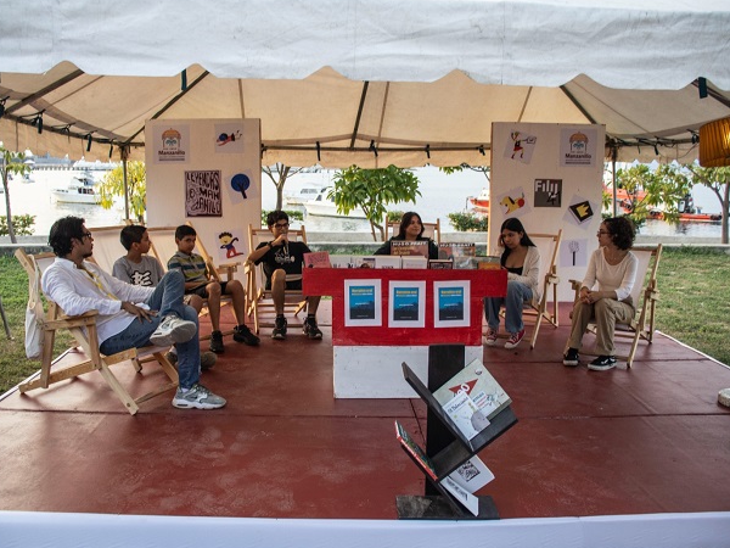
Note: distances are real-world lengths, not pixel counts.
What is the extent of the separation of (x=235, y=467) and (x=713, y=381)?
3452mm

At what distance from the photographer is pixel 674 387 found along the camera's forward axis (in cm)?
416

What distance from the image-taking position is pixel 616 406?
3796mm

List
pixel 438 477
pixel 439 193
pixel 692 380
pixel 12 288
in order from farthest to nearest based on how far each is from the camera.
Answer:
pixel 439 193, pixel 12 288, pixel 692 380, pixel 438 477

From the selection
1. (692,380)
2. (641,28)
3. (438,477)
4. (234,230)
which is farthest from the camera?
(234,230)

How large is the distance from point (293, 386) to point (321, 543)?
1895 mm

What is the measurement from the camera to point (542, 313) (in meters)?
5.30

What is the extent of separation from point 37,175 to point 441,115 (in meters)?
50.2

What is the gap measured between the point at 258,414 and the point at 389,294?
1081mm

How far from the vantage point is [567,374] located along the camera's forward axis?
14.7ft

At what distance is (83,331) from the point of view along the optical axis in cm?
360

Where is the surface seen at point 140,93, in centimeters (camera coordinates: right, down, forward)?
(-231, -186, 606)

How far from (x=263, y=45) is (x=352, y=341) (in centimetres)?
186

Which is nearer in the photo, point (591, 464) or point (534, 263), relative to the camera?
point (591, 464)

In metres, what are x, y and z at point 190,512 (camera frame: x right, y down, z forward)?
(-0.71, 0.97, 2.41)

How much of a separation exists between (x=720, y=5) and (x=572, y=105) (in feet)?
14.9

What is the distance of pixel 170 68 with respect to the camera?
103 inches

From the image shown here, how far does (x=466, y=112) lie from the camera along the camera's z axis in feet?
24.2

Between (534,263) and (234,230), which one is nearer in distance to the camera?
(534,263)

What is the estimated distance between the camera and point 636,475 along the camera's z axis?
112 inches

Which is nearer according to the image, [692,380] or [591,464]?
[591,464]

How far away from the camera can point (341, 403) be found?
3746 mm

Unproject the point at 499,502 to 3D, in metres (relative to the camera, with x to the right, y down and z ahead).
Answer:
(0.57, 0.97, 2.54)
